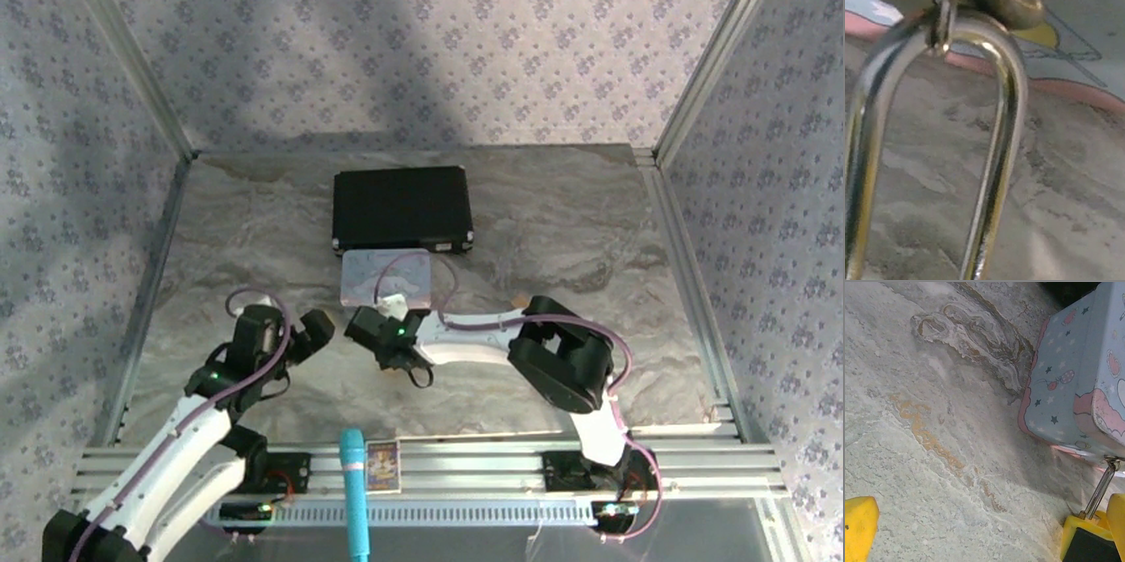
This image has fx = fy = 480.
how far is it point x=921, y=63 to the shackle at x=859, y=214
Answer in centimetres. About 4.7 cm.
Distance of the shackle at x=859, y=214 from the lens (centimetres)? About 5.8 cm.
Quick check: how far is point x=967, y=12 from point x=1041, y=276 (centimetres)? About 5.7 cm.
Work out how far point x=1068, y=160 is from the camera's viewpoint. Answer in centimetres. About 9.6 cm.
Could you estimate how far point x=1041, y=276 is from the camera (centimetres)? About 9.3 cm.
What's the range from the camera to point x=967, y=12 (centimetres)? About 5.7 cm.
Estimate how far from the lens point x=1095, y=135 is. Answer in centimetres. About 9.6 cm.
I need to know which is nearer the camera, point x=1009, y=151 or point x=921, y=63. Point x=1009, y=151.
